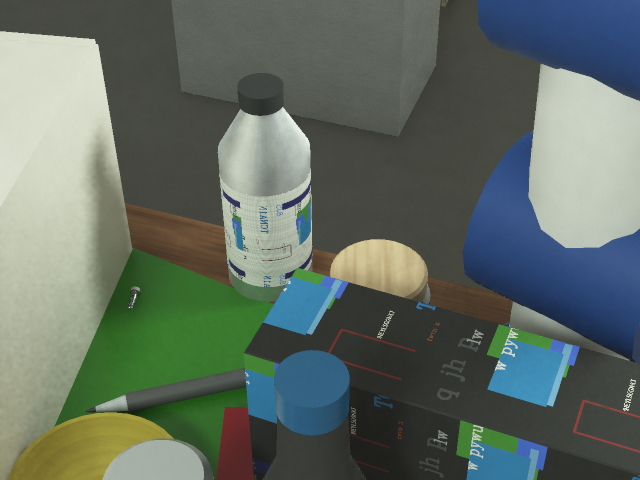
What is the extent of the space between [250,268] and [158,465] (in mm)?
267

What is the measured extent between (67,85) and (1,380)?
187 millimetres

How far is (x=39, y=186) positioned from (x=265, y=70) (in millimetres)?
1920

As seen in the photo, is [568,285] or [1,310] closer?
[568,285]

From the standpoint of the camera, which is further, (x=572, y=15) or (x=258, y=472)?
(x=258, y=472)

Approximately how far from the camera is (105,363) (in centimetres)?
74.9

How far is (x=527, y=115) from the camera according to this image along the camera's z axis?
257.9 centimetres

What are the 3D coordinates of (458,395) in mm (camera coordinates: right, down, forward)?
(66, 74, 518)

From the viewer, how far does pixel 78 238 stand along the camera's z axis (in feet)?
2.350

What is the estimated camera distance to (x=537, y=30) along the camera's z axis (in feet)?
1.571

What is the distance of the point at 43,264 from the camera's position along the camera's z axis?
66.1 cm

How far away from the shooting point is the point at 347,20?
2.362 metres

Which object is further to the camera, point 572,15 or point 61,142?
point 61,142

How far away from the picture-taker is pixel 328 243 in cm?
225.0

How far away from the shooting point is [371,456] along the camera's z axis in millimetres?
554

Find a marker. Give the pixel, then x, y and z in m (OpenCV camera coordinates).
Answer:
[175, 392], at (-0.094, 0.100, 0.715)

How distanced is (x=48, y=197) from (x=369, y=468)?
10.06 inches

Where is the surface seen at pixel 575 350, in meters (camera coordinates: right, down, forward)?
(0.126, 0.054, 0.539)
